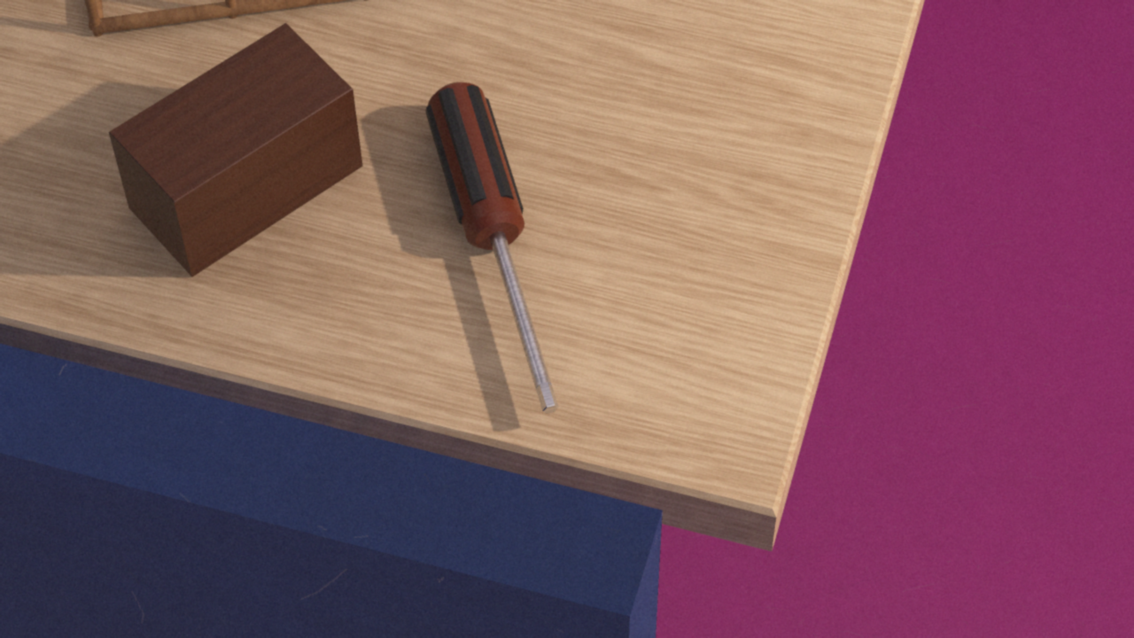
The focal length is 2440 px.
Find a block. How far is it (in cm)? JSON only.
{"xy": [238, 148], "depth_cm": 90.6}
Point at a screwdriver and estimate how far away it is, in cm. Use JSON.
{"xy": [486, 200], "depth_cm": 92.4}
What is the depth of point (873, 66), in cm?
98.9
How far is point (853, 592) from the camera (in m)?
1.72
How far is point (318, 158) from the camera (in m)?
0.94
